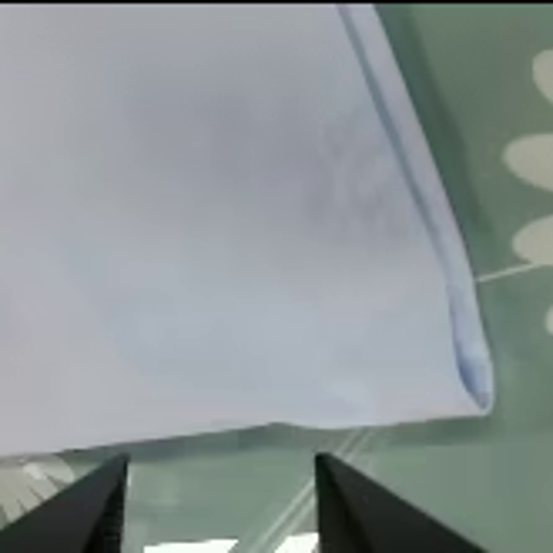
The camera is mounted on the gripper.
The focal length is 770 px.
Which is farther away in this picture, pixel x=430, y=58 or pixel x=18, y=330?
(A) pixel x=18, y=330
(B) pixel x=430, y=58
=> (A) pixel x=18, y=330
